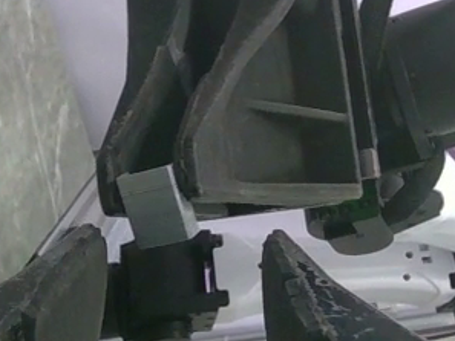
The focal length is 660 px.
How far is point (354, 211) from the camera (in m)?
0.325
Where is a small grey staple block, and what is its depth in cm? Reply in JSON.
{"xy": [163, 214], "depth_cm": 13.5}
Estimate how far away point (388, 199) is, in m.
0.331
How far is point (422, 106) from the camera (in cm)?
27.6
